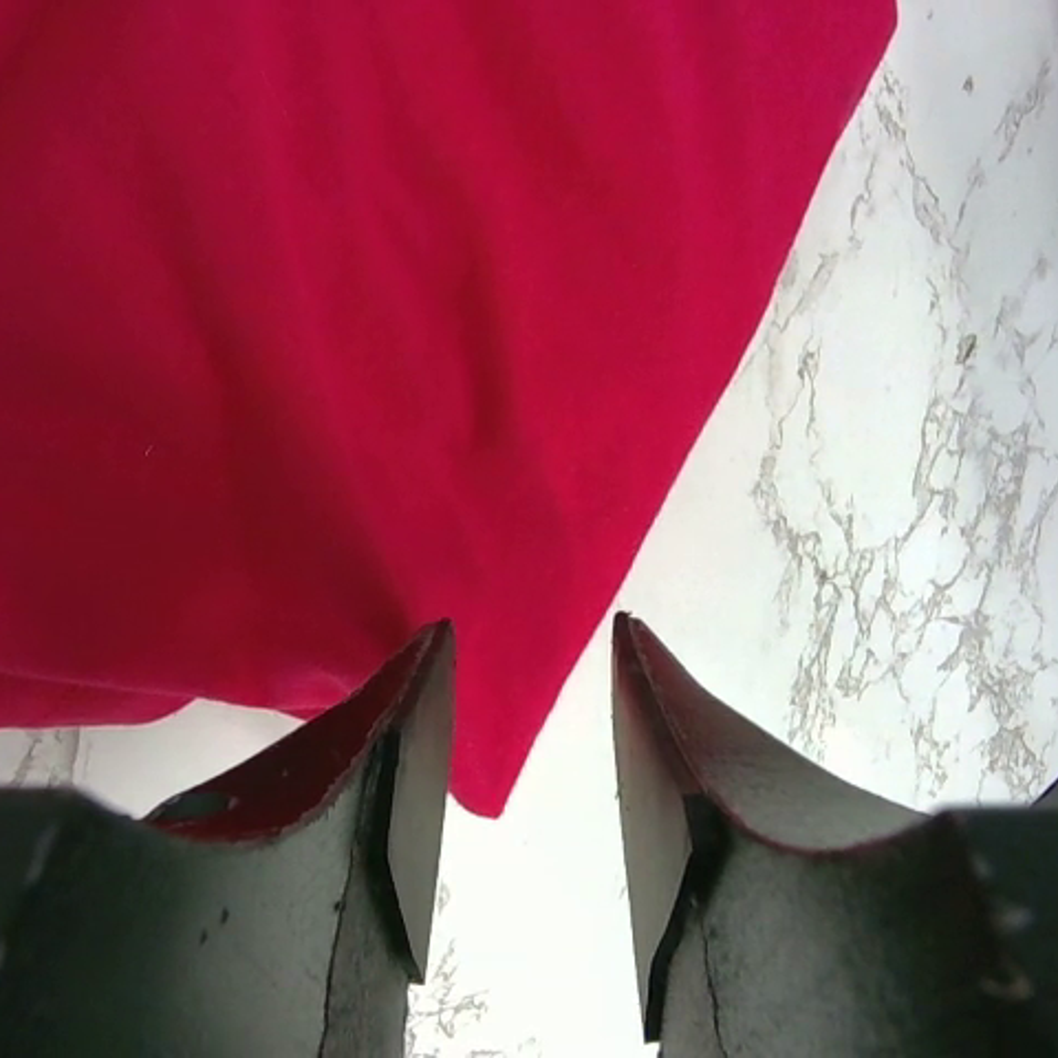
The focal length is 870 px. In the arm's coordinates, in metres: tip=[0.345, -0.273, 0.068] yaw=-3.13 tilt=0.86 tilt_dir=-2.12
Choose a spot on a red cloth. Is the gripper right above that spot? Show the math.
Red cloth: at (270, 336)
Where the gripper would land: (460, 606)
Error right in the picture ≈ -0.036 m
Error up in the picture ≈ 0.051 m
Picture right, in the arm's axes = (cos(yaw), sin(yaw)) = (cos(-3.13), sin(-3.13)) = (-1.000, -0.012)
Picture up, in the arm's axes = (-sin(yaw), cos(yaw)) = (0.012, -1.000)
Move = error right * picture right + error up * picture up = -0.036 * (-1.000, -0.012) + 0.051 * (0.012, -1.000) = (0.037, -0.051) m
Goal = tip + move = (0.345, -0.273) + (0.037, -0.051) = (0.382, -0.324) m
Distance to move = sqrt(0.037^2 + (-0.051)^2) = 0.063 m
Lined up (within 0.02 m)? 0.063 >= 0.02, so no
